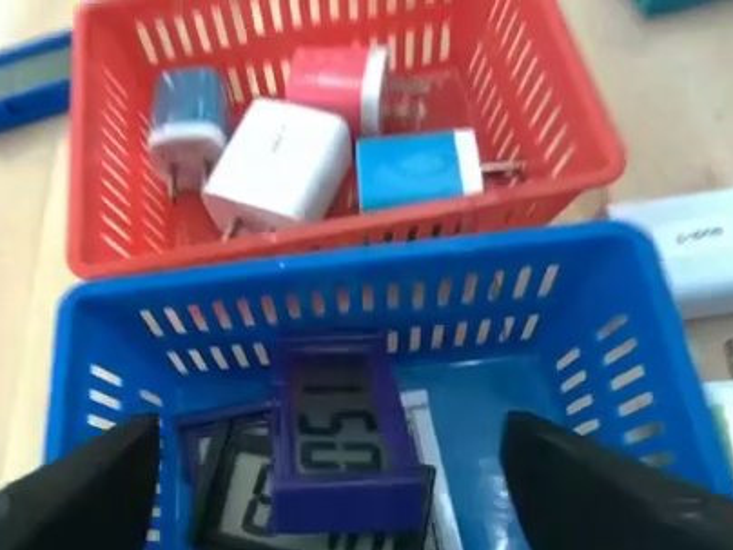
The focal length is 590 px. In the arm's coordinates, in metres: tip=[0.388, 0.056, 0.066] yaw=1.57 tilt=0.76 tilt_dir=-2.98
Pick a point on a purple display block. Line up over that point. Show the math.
Purple display block: pixel (351, 478)
Spot straight below the gripper: (345, 464)
Offset right in the picture ≈ 0.001 m
Offset up in the picture ≈ -0.003 m
Picture right, in the arm's axes = (cos(yaw), sin(yaw)) = (cos(1.57), sin(1.57)) = (0.001, 1.000)
Picture up, in the arm's axes = (-sin(yaw), cos(yaw)) = (-1.000, 0.001)
Move = offset right * picture right + offset up * picture up = 0.001 * (0.001, 1.000) + (-0.003) * (-1.000, 0.001) = (0.003, 0.001) m
Target = tip + move = (0.388, 0.056) + (0.003, 0.001) = (0.391, 0.057) m
Length of the move = sqrt(0.003^2 + 0.001^2) = 0.003 m
Lined up to begin with (within 0.02 m)? 0.003 < 0.02, so yes
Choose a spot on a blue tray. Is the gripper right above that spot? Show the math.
Blue tray: pixel (523, 316)
Spot straight below the gripper: (345, 464)
Offset right in the picture ≈ 0.053 m
Offset up in the picture ≈ 0.048 m
Picture right, in the arm's axes = (cos(yaw), sin(yaw)) = (cos(1.57), sin(1.57)) = (0.001, 1.000)
Picture up, in the arm's axes = (-sin(yaw), cos(yaw)) = (-1.000, 0.001)
Move = offset right * picture right + offset up * picture up = 0.053 * (0.001, 1.000) + 0.048 * (-1.000, 0.001) = (-0.048, 0.053) m
Target = tip + move = (0.388, 0.056) + (-0.048, 0.053) = (0.340, 0.109) m
Length of the move = sqrt((-0.048)^2 + 0.053^2) = 0.072 m
Lined up (within 0.02 m)? 0.072 >= 0.02, so no
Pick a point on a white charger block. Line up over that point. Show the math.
White charger block: pixel (717, 233)
Spot straight below the gripper: (345, 464)
Offset right in the picture ≈ 0.112 m
Offset up in the picture ≈ 0.070 m
Picture right, in the arm's axes = (cos(yaw), sin(yaw)) = (cos(1.57), sin(1.57)) = (0.001, 1.000)
Picture up, in the arm's axes = (-sin(yaw), cos(yaw)) = (-1.000, 0.001)
Move = offset right * picture right + offset up * picture up = 0.112 * (0.001, 1.000) + 0.070 * (-1.000, 0.001) = (-0.070, 0.112) m
Target = tip + move = (0.388, 0.056) + (-0.070, 0.112) = (0.318, 0.168) m
Length of the move = sqrt((-0.070)^2 + 0.112^2) = 0.132 m
Lined up to begin with (within 0.02 m)? 0.132 >= 0.02, so no
